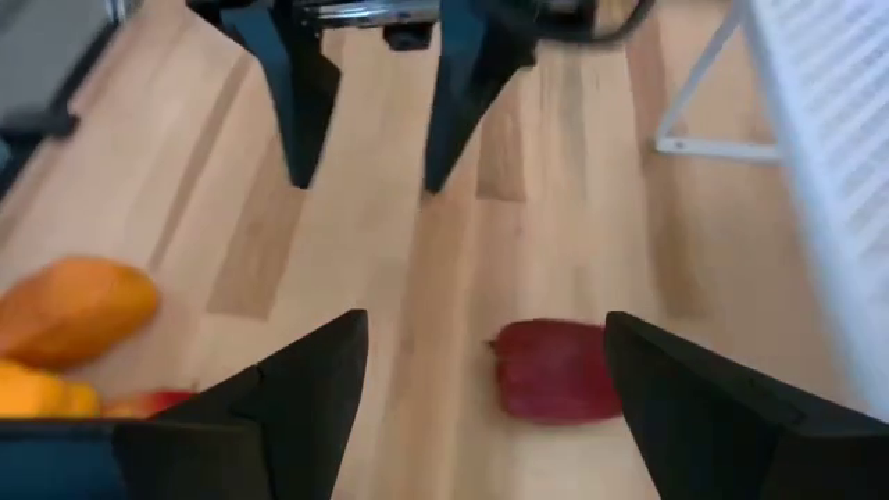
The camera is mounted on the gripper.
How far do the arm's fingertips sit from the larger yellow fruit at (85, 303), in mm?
262 millimeters.
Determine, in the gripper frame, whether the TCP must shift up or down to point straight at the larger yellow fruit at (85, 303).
Down.
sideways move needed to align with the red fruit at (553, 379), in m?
Right: 0.045 meters.
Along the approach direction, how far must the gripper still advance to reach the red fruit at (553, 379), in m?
0.100 meters.
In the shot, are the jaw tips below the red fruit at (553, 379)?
No.
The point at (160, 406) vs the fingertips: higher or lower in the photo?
Lower.
